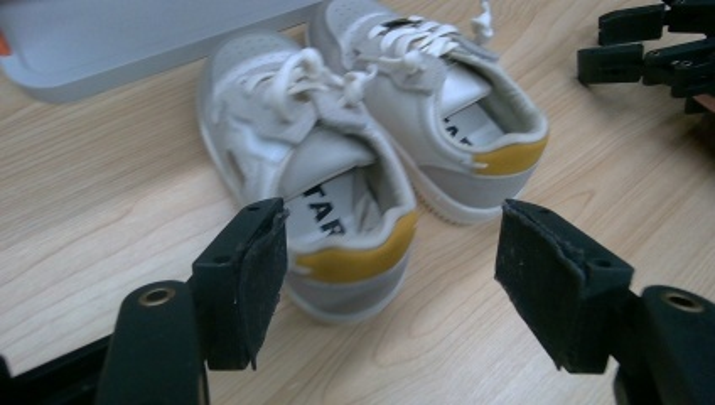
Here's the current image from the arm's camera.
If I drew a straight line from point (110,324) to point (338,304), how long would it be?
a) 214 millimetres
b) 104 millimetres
b)
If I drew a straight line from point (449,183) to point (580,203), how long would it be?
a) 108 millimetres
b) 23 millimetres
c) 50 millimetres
a)
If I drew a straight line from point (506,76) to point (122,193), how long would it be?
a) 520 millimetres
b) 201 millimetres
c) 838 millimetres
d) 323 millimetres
b)
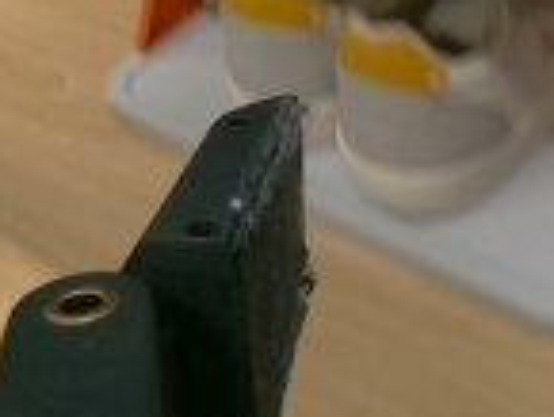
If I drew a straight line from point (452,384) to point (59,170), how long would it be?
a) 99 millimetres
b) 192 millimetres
b)
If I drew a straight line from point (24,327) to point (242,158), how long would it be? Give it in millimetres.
29 millimetres
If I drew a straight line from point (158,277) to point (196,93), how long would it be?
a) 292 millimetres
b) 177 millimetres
a)
